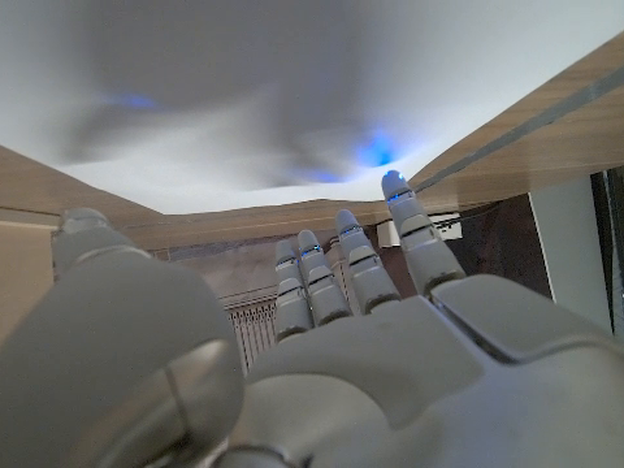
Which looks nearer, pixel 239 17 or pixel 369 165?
pixel 239 17

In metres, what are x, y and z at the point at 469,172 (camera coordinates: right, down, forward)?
(0.139, -0.050, 0.269)

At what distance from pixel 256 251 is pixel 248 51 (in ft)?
1.75

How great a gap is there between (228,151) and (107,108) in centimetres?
5.6

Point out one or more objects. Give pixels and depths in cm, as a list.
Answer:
- white sheet (272, 90): 10.2 cm

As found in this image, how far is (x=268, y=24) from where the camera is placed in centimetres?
7.5

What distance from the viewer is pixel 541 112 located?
0.16m

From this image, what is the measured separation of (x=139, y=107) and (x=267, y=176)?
0.10 meters

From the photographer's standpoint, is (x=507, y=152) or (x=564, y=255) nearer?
(x=507, y=152)

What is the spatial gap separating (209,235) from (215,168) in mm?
317

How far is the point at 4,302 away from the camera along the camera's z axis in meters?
0.18

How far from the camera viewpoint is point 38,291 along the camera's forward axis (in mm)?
206

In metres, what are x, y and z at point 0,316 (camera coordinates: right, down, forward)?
(-0.212, 0.052, 0.182)

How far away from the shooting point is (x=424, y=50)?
0.308ft

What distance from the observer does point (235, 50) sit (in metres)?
0.08

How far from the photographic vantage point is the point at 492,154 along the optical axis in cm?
21.9

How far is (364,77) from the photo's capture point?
0.10m
